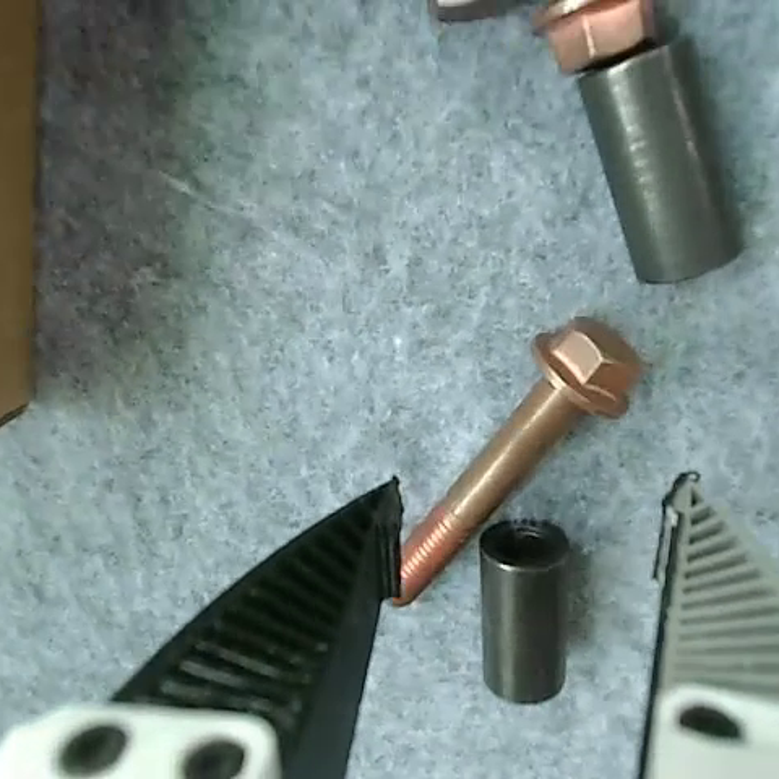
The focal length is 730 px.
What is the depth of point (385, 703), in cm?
17.7
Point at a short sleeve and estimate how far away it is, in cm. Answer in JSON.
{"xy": [525, 609], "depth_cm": 14.3}
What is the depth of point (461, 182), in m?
0.129
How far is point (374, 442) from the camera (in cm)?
15.1
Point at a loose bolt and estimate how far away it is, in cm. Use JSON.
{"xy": [518, 447], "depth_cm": 13.8}
